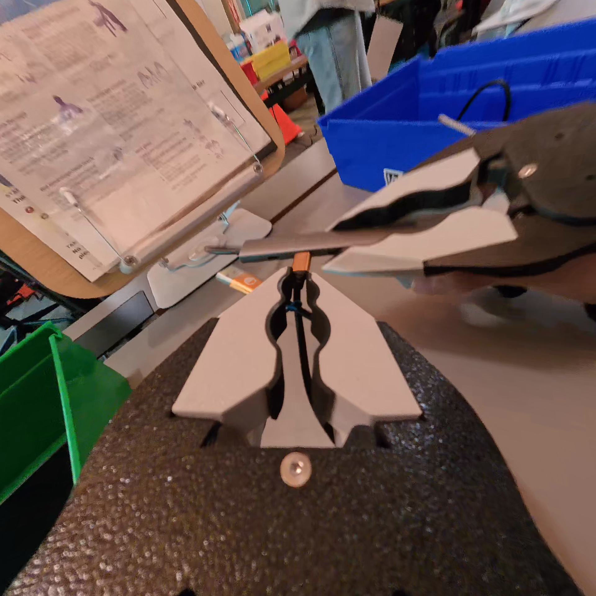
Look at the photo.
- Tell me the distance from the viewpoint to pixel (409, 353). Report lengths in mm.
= 82
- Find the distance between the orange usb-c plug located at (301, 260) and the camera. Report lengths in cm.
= 15.8
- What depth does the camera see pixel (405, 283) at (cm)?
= 17.4
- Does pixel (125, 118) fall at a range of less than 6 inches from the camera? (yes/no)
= No
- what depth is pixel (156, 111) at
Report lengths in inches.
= 11.4
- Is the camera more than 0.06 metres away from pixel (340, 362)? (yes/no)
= Yes
